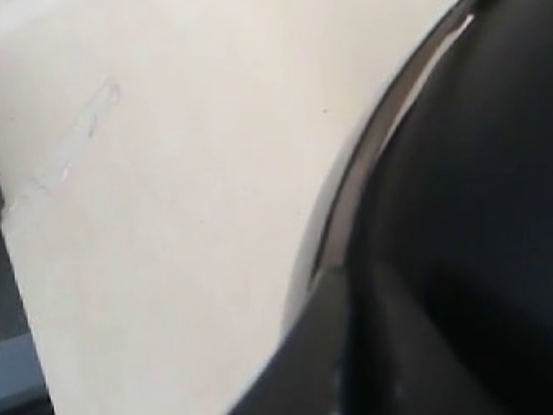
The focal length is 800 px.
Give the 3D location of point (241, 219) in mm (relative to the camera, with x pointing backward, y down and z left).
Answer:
(-452, 6, 19)

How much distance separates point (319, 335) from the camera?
97 mm

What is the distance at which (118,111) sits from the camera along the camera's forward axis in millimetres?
477

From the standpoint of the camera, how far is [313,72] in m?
0.466

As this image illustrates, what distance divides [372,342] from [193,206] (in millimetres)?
365

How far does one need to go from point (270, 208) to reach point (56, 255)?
0.119m

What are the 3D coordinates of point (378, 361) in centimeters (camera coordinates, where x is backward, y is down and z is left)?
(-9.4, 1.7, -1.2)

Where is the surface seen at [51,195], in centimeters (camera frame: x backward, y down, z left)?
(-47.2, -0.8, 12.4)

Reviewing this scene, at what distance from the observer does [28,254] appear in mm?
467

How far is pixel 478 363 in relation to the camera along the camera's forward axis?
11.1 centimetres

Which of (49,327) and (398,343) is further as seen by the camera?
(49,327)

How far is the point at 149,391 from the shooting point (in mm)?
442

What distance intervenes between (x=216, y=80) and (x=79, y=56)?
8.5 cm

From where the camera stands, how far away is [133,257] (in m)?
0.458

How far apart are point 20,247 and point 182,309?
0.321 ft

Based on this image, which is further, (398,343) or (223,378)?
(223,378)

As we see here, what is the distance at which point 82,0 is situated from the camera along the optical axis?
0.497 metres

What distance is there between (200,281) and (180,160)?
0.069m

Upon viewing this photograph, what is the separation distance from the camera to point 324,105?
461mm
